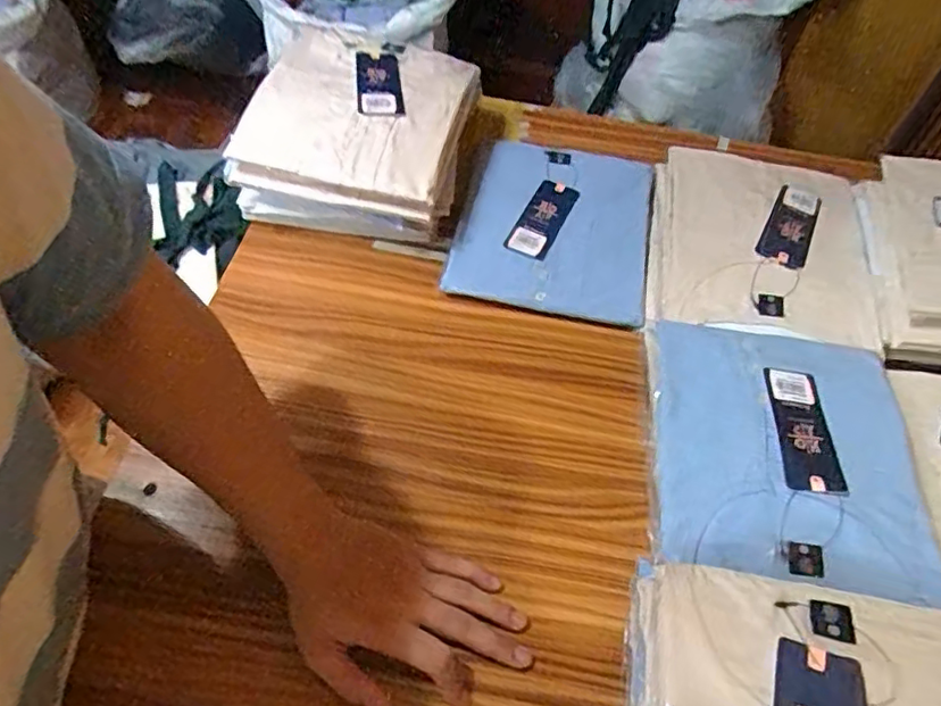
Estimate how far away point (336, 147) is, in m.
0.667
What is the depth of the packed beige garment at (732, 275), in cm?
70.0
